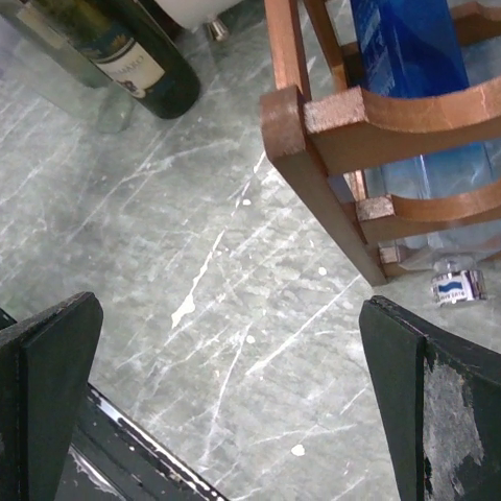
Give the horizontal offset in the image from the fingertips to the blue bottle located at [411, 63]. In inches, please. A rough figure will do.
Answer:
For the blue bottle located at [411, 63]: 5 in right.
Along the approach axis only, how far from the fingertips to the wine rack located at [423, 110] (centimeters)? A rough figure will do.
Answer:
Something like 7 cm.
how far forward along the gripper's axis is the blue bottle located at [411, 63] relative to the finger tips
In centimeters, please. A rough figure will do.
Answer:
25 cm or so.
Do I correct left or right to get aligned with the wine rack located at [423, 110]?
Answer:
From what I can see, right.
